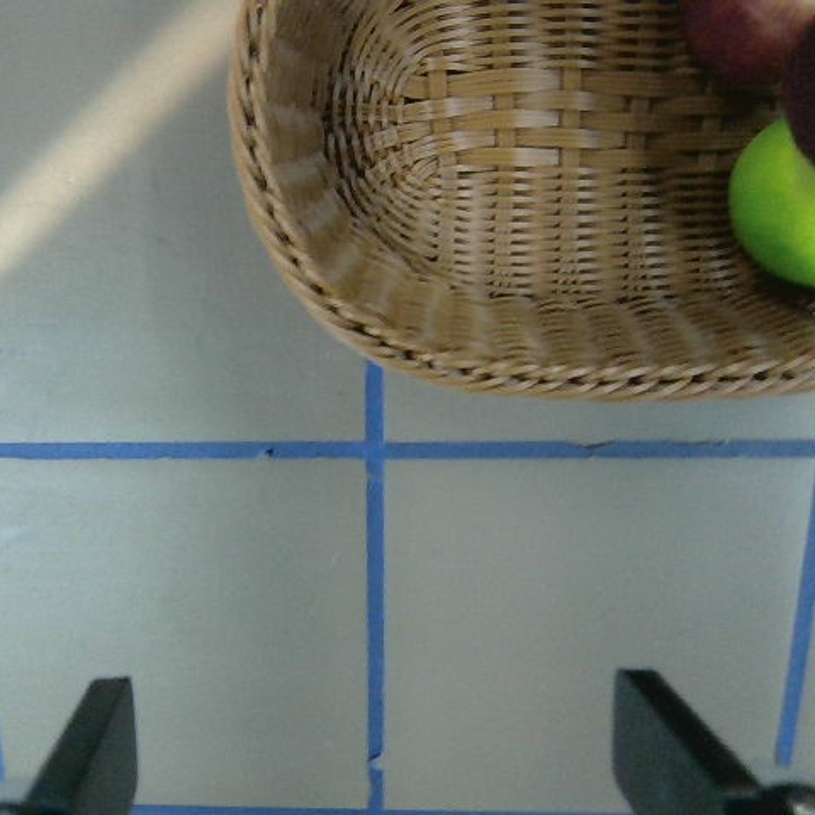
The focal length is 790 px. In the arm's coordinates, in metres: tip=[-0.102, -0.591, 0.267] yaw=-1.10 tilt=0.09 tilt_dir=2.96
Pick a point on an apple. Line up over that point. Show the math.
Apple: at (742, 41)
Going straight down, the gripper lands at: (362, 422)
Offset right in the image ≈ 0.156 m
Offset up in the image ≈ 0.170 m
Image right, in the arm's axes = (cos(yaw), sin(yaw)) = (cos(-1.10), sin(-1.10)) = (0.454, -0.891)
Image up, in the arm's axes = (-sin(yaw), cos(yaw)) = (0.891, 0.454)
Move = offset right * image right + offset up * image up = 0.156 * (0.454, -0.891) + 0.170 * (0.891, 0.454) = (0.222, -0.062) m
Goal = tip + move = (-0.102, -0.591) + (0.222, -0.062) = (0.120, -0.653) m
Distance to move = sqrt(0.222^2 + (-0.062)^2) = 0.230 m
Lined up before moving (within 0.02 m)? 0.230 >= 0.02, so no
